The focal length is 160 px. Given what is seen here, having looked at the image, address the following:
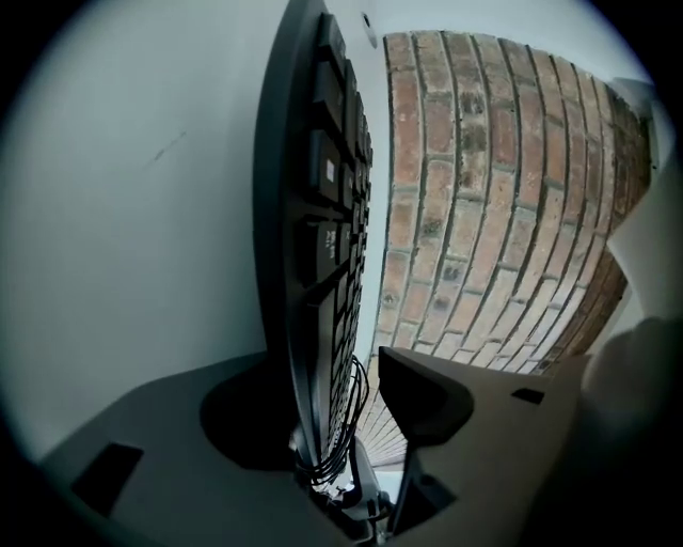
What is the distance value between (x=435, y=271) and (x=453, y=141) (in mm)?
253

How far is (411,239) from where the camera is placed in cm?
31.0

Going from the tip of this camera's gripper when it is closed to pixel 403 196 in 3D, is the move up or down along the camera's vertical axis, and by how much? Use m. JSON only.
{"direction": "up", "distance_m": 0.200}

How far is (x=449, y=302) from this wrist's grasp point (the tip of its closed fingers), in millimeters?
321

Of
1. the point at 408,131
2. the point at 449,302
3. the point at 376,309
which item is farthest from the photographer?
the point at 376,309

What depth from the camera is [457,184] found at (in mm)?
230

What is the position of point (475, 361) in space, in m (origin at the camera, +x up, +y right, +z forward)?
(-0.256, 0.384, 0.348)

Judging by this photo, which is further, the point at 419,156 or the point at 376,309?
the point at 376,309

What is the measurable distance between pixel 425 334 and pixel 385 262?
0.228 meters

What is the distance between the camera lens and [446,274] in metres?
0.304

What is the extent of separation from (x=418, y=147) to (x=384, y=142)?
6.3cm

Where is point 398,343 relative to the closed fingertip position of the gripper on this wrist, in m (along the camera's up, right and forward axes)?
(-0.156, 0.161, 0.327)

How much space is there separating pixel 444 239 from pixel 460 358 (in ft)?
1.145

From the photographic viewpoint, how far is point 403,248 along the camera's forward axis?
0.325 metres

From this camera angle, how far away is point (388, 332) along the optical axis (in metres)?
0.436

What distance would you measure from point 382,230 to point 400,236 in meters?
0.040

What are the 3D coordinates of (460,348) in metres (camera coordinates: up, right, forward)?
(-0.207, 0.323, 0.355)

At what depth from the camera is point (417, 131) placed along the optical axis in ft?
0.719

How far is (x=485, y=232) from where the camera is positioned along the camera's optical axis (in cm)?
23.9

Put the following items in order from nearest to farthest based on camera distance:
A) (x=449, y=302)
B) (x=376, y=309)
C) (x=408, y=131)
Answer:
1. (x=408, y=131)
2. (x=449, y=302)
3. (x=376, y=309)

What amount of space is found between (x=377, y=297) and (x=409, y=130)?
364mm

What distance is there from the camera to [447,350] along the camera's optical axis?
0.374 meters

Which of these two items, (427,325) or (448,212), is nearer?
(448,212)

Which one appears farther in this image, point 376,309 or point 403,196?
point 376,309

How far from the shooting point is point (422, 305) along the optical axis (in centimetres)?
35.8

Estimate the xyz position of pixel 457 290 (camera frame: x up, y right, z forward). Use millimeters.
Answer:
(-38, 252, 306)
